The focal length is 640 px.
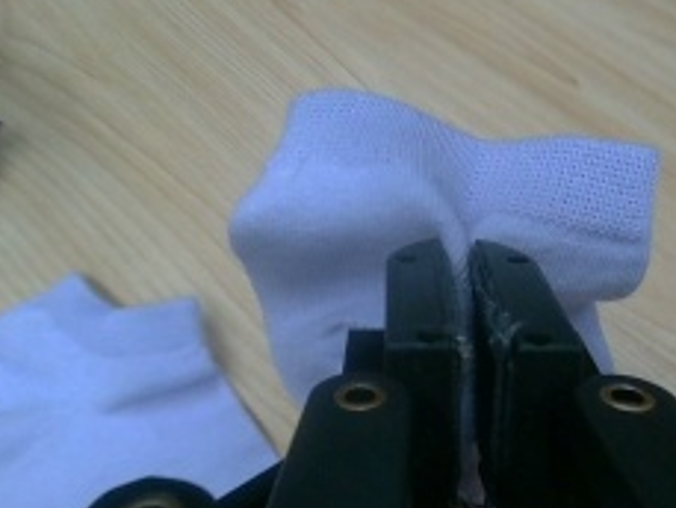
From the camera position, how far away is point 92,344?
22.5cm

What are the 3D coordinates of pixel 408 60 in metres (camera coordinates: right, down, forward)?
(0.033, -0.089, 0.295)

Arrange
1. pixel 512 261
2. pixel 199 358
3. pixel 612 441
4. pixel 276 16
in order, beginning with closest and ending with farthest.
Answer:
pixel 612 441 → pixel 512 261 → pixel 199 358 → pixel 276 16

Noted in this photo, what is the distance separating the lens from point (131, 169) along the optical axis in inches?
10.77

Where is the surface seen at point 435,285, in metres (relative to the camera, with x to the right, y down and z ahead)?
(0.014, 0.004, 0.089)

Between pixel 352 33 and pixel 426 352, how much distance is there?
258mm

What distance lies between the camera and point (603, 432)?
0.063 meters

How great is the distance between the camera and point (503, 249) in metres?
0.101

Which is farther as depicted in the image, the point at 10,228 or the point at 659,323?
the point at 10,228

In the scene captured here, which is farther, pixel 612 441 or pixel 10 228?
pixel 10 228

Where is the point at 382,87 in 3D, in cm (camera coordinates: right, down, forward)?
(2.0, -7.4, 28.8)

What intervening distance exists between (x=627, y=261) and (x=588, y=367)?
3.7 centimetres

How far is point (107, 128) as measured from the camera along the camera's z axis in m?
0.286

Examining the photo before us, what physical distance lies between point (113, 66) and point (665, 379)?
0.268 m

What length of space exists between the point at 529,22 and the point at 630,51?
49mm

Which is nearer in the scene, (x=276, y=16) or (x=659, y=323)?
(x=659, y=323)

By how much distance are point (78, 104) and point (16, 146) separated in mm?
31

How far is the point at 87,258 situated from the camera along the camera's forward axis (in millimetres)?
253

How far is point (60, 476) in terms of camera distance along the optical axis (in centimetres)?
20.8

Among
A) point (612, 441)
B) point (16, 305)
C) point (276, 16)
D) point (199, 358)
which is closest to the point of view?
point (612, 441)

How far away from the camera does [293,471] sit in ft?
0.200

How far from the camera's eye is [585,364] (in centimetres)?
7.4

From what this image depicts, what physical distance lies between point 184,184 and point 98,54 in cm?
9.1
